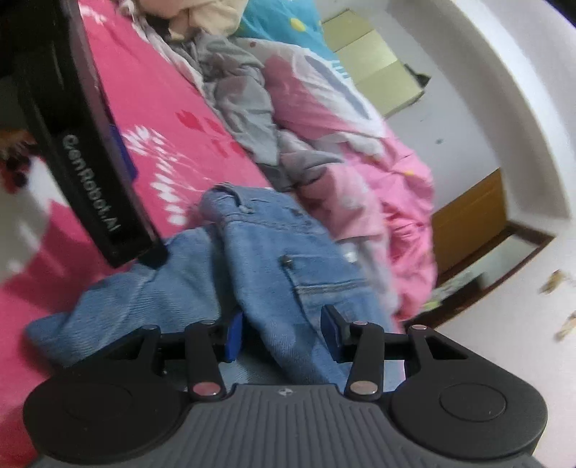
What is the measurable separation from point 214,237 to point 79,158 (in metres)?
0.10

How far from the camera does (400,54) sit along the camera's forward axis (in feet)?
6.67

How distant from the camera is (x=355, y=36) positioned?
5.708 ft

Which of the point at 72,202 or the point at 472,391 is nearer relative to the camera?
the point at 472,391

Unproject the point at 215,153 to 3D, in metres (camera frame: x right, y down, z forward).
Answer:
(-0.109, -0.142, 0.384)

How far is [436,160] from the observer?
7.465ft

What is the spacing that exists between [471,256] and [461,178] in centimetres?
81.5

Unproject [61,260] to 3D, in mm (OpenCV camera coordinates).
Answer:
(-115, 7, 102)

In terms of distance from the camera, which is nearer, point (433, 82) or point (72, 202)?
point (72, 202)

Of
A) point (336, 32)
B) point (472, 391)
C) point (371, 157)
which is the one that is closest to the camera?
point (472, 391)

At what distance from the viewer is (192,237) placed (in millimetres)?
160

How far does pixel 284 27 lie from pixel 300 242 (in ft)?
2.42

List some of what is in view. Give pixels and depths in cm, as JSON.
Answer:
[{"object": "jeans", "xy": [274, 259], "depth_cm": 16.7}]

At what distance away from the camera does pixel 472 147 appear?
2.13 meters

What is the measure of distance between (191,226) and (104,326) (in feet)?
0.44

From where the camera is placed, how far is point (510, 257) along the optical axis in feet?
6.33

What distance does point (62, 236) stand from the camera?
10.6 cm

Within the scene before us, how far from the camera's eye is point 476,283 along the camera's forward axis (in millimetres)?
2085
